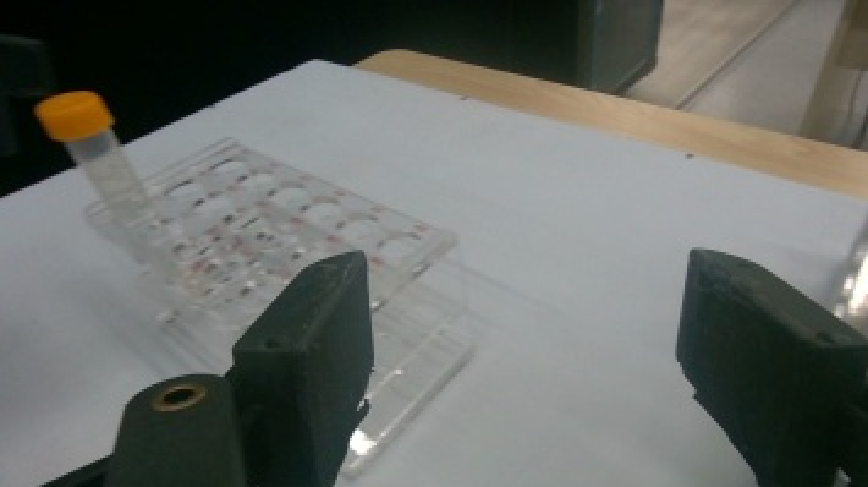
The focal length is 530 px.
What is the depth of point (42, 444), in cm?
23.4
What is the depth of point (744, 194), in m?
0.33
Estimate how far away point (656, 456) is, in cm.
21.0
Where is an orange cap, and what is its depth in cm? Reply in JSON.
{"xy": [72, 113], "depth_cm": 19.7}
